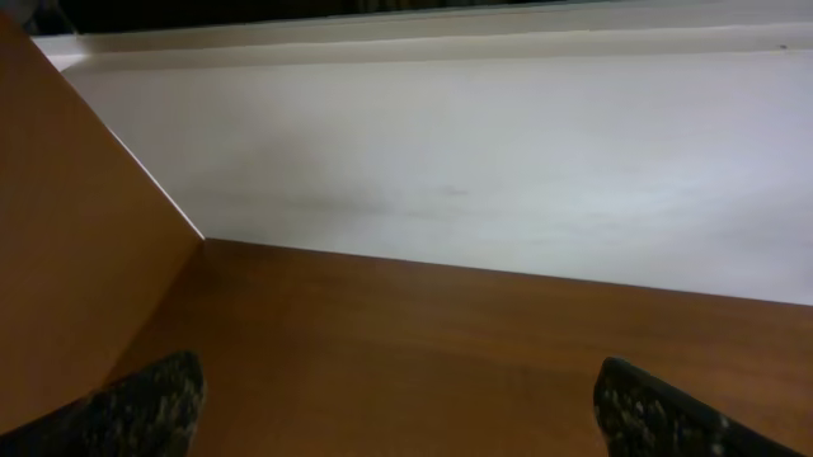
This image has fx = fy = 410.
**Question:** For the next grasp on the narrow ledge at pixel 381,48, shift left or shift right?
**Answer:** left

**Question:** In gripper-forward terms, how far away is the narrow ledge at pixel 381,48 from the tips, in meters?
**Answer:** 0.397 m

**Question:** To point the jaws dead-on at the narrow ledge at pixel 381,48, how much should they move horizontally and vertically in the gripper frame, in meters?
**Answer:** left 0.027 m, up 0.053 m

